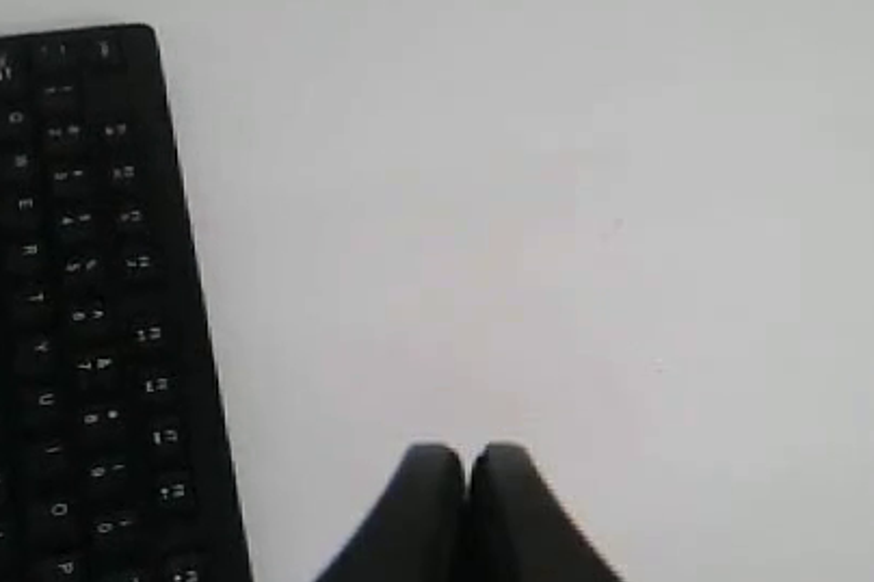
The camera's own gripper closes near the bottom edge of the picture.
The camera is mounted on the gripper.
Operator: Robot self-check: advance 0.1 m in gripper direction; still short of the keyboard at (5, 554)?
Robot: yep
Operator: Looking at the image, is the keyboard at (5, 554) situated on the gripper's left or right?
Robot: left
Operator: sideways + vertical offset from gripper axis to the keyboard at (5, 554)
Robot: 0.140 m left, 0.125 m down
